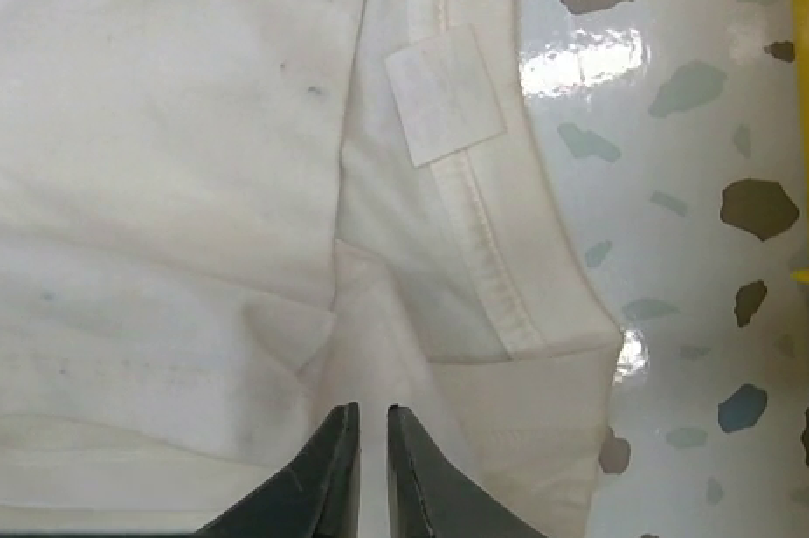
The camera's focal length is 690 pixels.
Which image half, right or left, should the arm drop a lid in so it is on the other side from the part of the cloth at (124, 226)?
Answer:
right
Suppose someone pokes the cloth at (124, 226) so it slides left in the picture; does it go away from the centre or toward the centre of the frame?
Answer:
away from the centre
